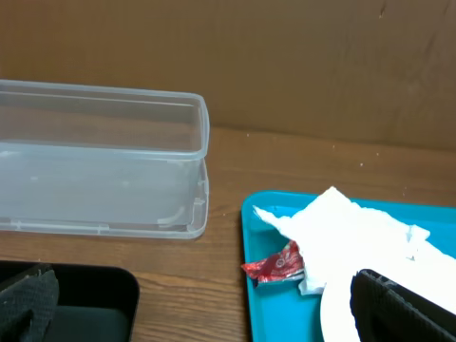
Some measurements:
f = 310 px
Which side of the white napkin at pixel column 348, row 236 would you tap to send it away from the middle of the picture, left or right?
Left
Which half of the picture would contain the part of the white napkin at pixel column 348, row 236, left or right, after a flip that keeps the top and bottom edges where they are?
Left
